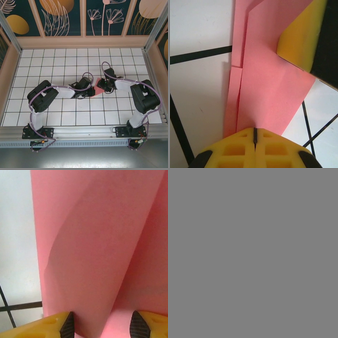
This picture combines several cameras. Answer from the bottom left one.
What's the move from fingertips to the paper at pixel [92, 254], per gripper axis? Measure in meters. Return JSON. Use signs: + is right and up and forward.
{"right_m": -0.006, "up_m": 0.028, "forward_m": 0.016}
